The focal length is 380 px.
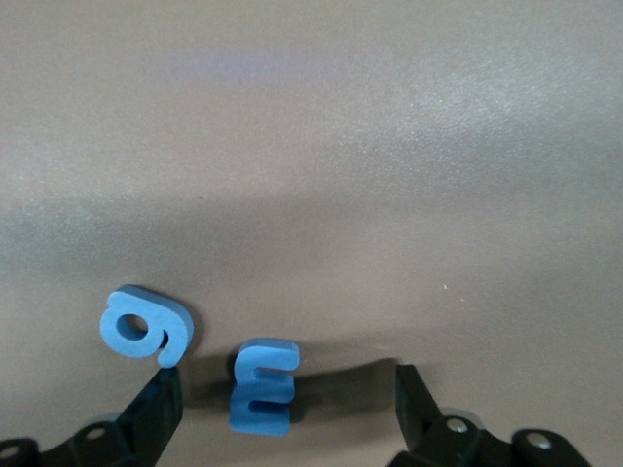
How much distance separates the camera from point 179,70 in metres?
0.14

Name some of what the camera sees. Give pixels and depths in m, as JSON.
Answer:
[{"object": "blue letter", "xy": [263, 383], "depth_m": 0.144}]

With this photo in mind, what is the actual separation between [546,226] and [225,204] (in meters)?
0.12

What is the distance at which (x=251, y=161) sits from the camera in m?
0.14

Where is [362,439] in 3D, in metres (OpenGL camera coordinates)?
(0.021, -0.086, -0.157)

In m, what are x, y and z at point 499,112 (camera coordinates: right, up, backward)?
(0.070, 0.046, -0.140)

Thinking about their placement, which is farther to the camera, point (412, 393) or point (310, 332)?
point (310, 332)

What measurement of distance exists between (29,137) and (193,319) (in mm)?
90

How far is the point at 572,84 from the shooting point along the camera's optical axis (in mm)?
139

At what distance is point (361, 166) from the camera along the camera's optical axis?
14.1cm

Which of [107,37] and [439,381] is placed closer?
[107,37]

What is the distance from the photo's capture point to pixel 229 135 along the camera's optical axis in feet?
0.45

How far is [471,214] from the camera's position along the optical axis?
0.14 metres

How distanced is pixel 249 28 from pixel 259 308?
104 millimetres

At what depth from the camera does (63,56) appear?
0.436 ft

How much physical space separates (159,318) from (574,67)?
7.10 inches

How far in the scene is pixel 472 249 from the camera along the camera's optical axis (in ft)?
0.48
